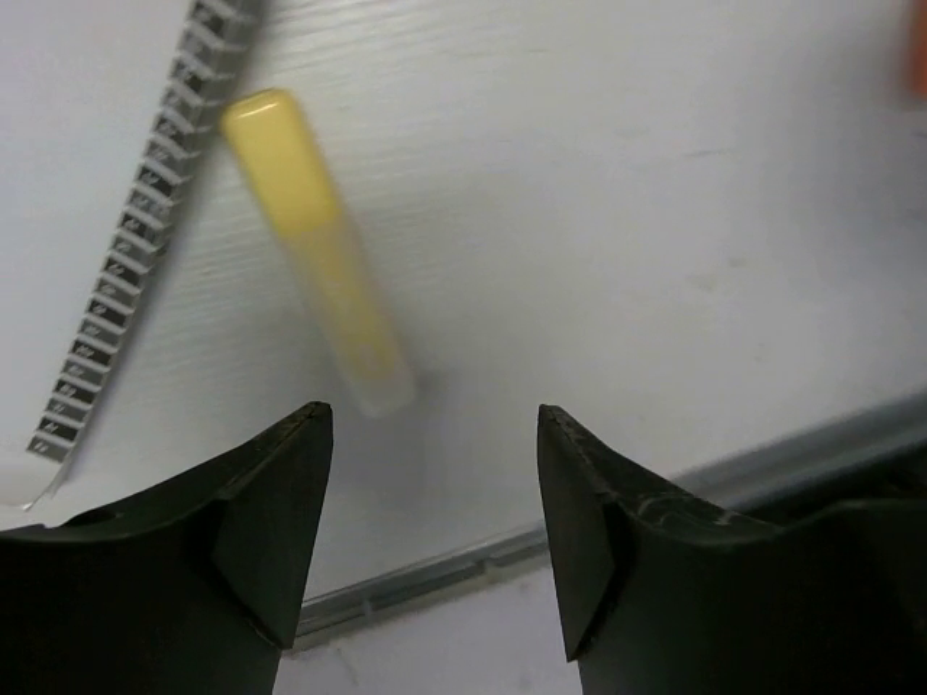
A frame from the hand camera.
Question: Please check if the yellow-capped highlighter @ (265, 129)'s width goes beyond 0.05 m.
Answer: no

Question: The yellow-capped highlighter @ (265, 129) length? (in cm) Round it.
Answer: Probably 12 cm.

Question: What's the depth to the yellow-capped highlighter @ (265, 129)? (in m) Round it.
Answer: It's 0.17 m away.

